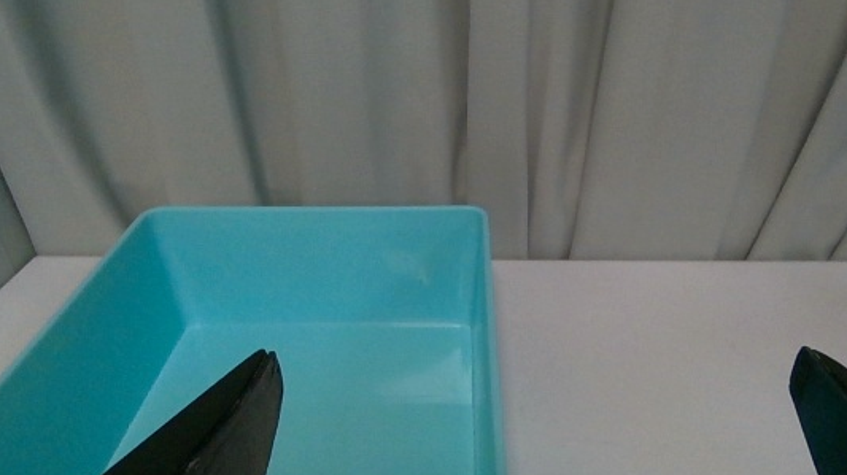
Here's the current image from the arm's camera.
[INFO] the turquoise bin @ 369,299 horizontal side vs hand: left
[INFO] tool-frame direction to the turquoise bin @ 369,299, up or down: down
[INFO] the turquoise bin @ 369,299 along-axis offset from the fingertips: 30.6cm
